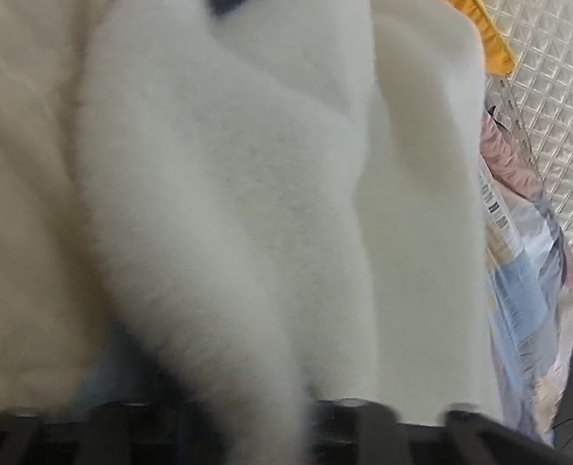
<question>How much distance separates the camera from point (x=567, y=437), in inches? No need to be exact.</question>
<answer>Close to 61 inches.</answer>
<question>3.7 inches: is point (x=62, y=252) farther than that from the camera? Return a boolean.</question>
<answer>True</answer>
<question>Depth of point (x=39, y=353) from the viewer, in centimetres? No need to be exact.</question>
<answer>I'd say 12 centimetres.</answer>
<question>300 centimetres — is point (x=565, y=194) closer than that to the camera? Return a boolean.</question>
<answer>True</answer>
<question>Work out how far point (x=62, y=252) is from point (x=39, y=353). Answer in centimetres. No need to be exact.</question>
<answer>Estimated: 3 centimetres.</answer>
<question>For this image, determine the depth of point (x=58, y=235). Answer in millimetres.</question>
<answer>The camera is 137 millimetres from point (x=58, y=235).</answer>
